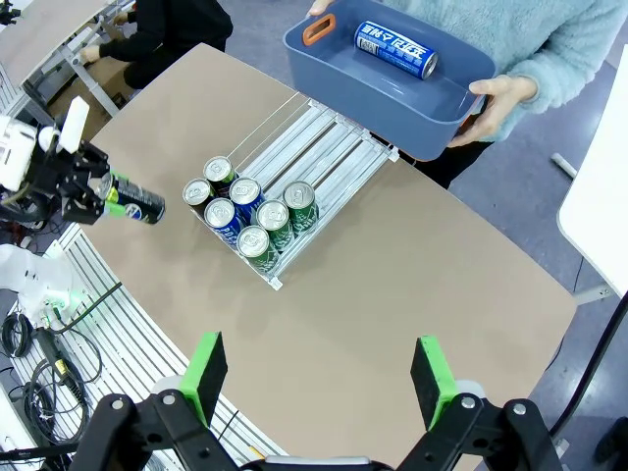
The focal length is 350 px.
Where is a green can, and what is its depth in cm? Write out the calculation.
Location: (299, 196)
Opposite edges: (288, 211), (315, 202)
Size in the image = √((315 − 288)² + (211 − 202)²) = 28 px
Actual size ≈ 4.7 cm
Distance = focal length × actual size / size in the image = 350 × 4.7 / 28 = 58.8 cm
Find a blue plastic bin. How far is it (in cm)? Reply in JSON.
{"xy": [417, 113], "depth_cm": 41.0}
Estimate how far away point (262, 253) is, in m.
0.539
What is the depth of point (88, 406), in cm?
72.5
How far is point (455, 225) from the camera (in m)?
0.670
